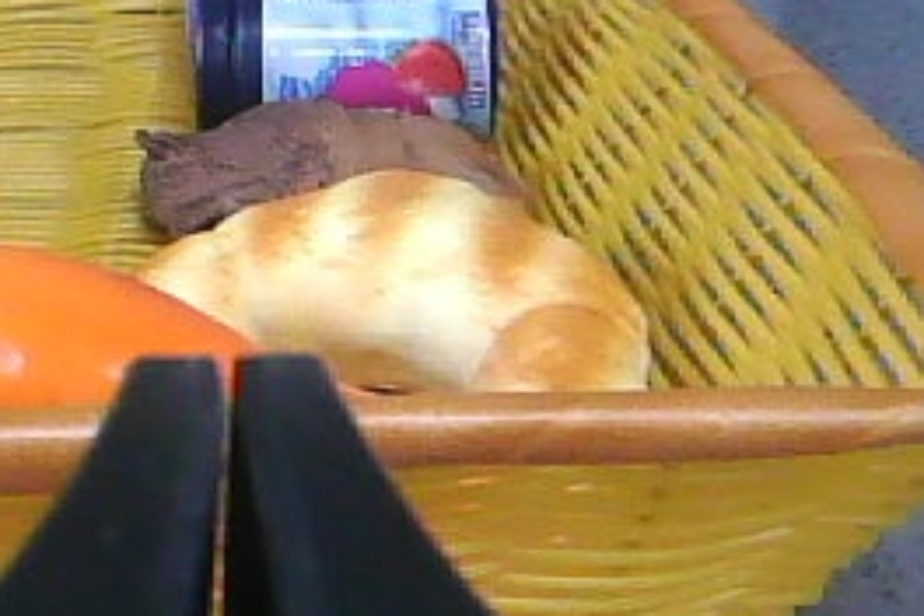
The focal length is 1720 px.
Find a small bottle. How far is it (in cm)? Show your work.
Position in the image: (411, 40)
Endpoints: (194, 50), (495, 50)
Apparent size = 495 - 194 = 301 px
Actual size ~ 7.7 cm
Distance = focal length * actual size / apparent size = 1720 * 7.7 / 301 = 44.0 cm
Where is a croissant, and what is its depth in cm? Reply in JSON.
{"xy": [418, 278], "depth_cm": 32.2}
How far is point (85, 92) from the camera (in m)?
0.501
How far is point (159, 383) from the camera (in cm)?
10.7
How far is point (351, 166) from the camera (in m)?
0.396
